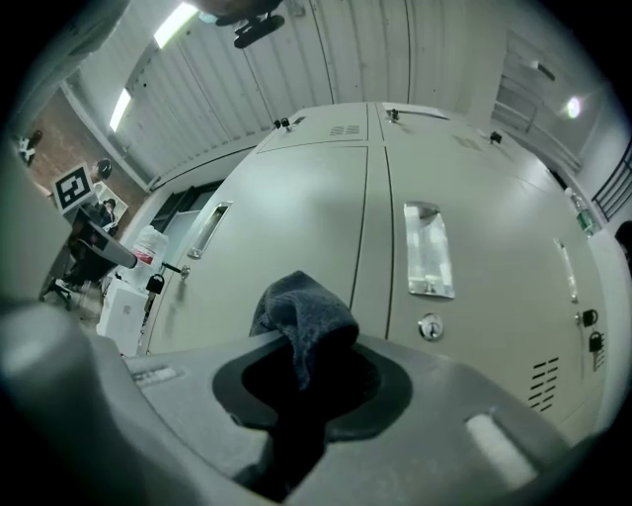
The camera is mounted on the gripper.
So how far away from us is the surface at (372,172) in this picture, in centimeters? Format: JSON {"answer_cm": 18.9}
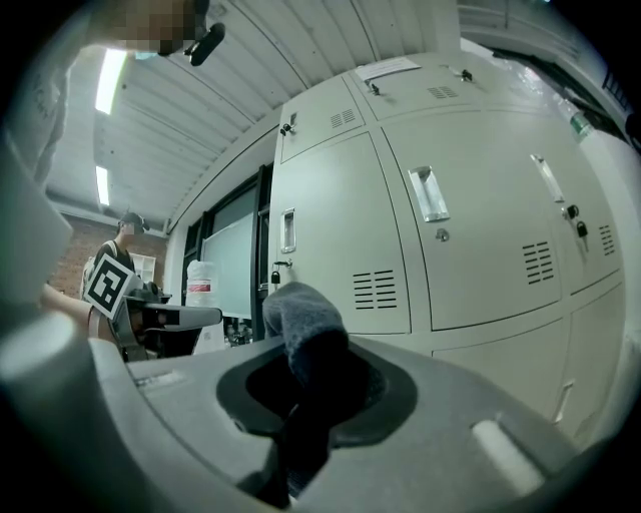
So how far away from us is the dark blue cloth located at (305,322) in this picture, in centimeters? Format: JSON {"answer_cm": 7.5}
